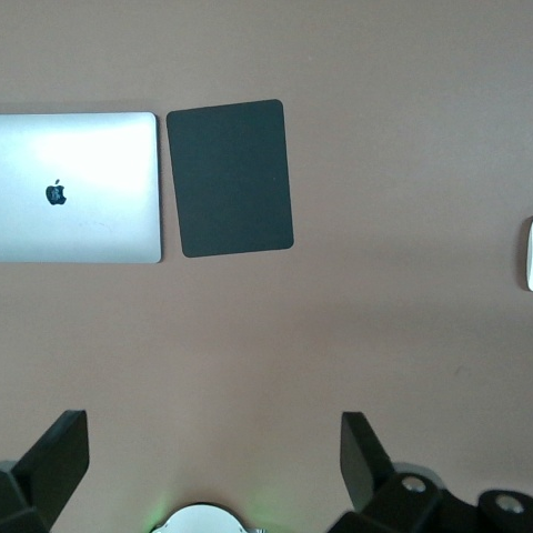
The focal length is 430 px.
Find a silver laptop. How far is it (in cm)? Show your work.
Position in the image: (53, 188)
Edges: (52, 115), (55, 261)
Span in pixels = sqrt((55 - 52)^2 + (261 - 115)^2) = 146 px
Actual span: about 20.9 cm
Depth = focal length * actual span / span in pixels = 430 * 20.9 / 146 = 61.6 cm
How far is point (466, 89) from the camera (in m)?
0.576
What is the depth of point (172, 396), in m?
0.681
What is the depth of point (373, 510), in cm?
9.2
